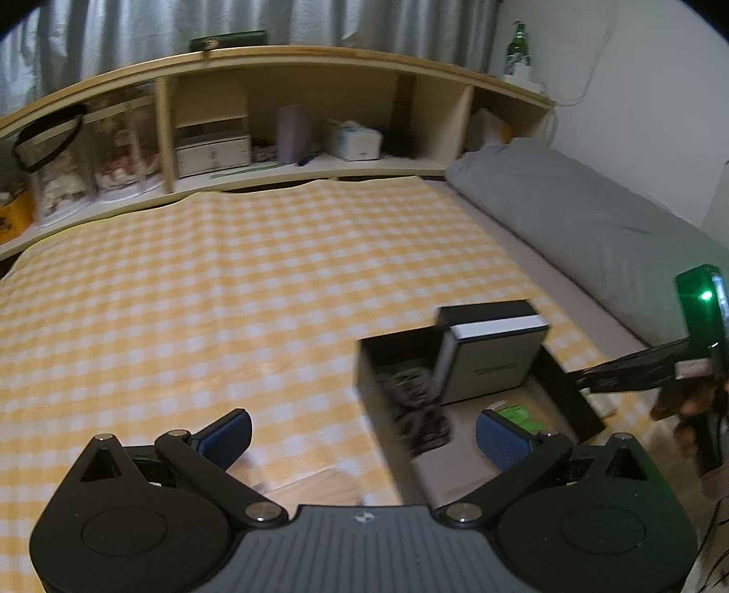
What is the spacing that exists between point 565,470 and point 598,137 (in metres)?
1.018

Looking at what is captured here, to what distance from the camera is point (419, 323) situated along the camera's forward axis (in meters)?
0.426

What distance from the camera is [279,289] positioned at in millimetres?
441

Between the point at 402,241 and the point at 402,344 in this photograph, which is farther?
the point at 402,241

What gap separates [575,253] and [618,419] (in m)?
0.334

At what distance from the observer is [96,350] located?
0.320 metres

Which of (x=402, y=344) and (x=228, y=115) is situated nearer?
(x=402, y=344)

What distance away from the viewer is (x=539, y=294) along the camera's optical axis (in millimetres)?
506

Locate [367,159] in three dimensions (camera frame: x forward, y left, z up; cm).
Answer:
(75.9, -1.1, 42.5)

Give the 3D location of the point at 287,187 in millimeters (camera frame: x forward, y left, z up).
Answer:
(665, 161, 310)

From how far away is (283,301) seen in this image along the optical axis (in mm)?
428

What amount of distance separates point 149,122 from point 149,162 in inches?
3.51

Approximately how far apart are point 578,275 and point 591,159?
486 mm

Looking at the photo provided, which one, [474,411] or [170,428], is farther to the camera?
[474,411]

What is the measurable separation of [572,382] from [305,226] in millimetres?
461

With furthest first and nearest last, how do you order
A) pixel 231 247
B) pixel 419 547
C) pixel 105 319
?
pixel 231 247
pixel 105 319
pixel 419 547

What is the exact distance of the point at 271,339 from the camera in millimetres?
383

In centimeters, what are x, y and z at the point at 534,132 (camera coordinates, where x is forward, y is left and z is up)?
(84.0, -54.1, 63.2)

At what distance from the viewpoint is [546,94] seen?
0.745 m

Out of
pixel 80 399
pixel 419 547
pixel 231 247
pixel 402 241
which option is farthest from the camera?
pixel 402 241

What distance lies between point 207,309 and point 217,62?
1.487 ft

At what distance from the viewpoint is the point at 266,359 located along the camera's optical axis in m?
0.363

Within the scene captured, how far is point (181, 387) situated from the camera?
12.55 inches
